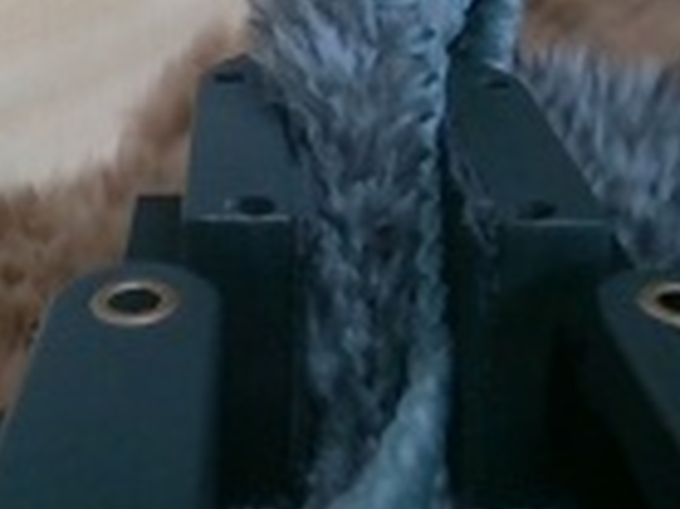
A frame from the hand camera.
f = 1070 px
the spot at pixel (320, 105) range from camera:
10.0 cm.
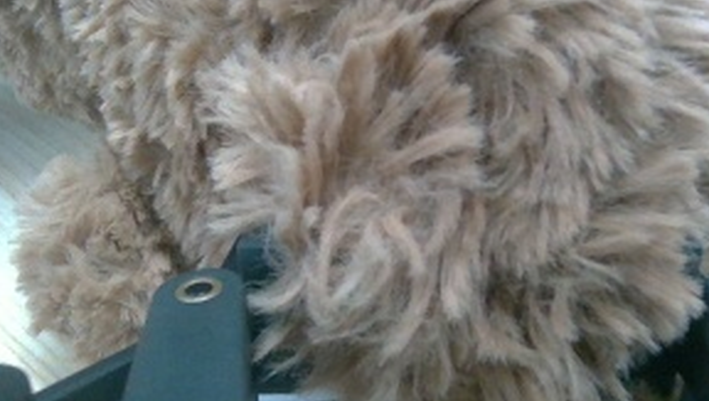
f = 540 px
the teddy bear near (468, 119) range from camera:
7.0 cm.
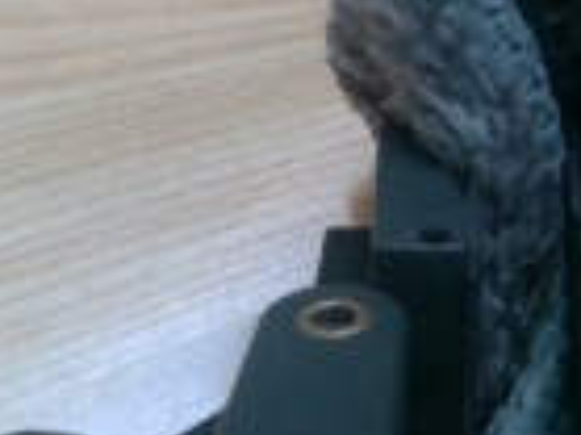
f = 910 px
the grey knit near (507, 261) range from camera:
9.4 cm.
